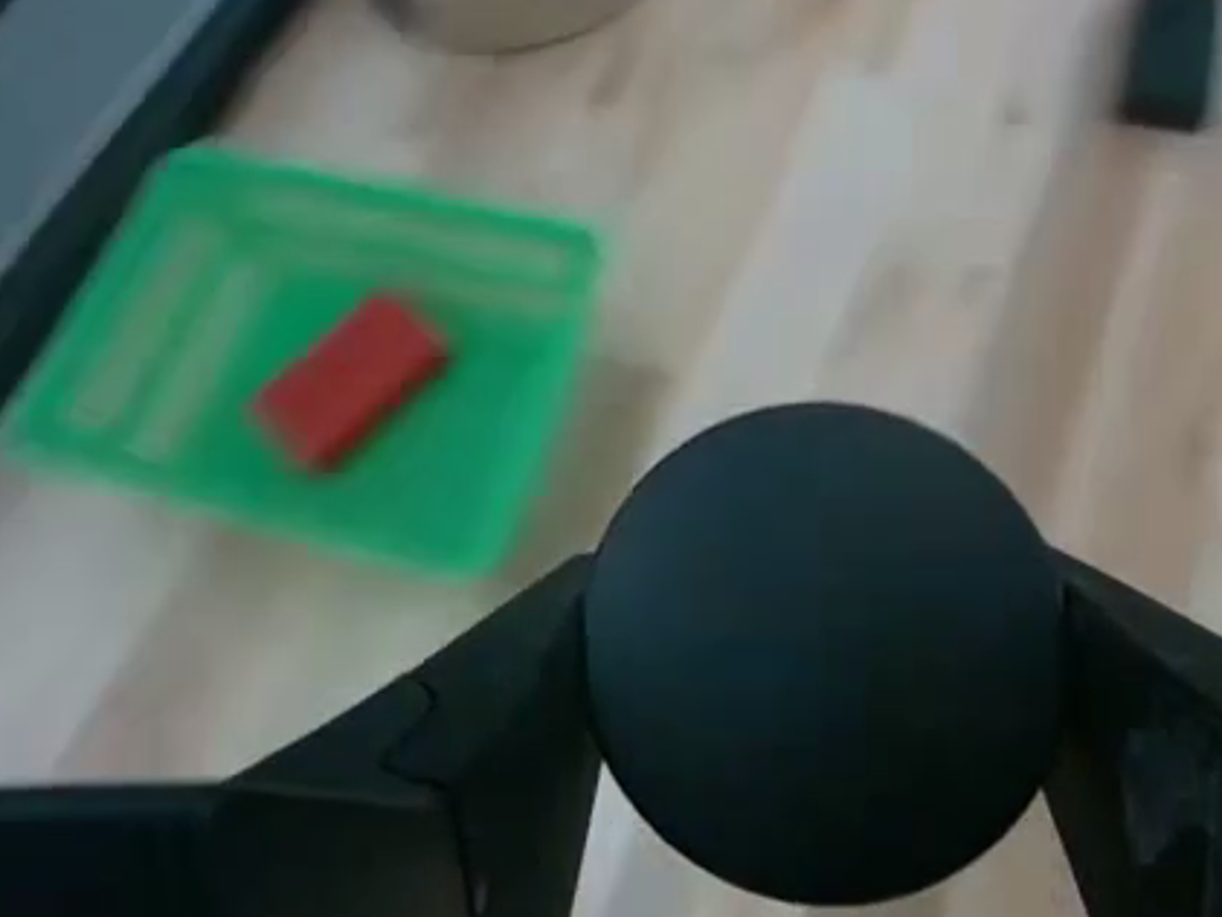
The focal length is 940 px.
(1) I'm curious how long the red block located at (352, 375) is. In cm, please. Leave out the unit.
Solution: 5.9
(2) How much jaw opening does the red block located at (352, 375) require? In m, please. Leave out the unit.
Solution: 0.037
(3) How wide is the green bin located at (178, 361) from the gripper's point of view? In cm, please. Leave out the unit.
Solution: 15.8
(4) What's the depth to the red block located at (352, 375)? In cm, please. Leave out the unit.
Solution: 31.4
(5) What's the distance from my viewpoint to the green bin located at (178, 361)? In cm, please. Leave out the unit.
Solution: 31.4
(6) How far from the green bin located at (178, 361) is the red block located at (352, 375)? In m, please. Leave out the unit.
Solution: 0.059
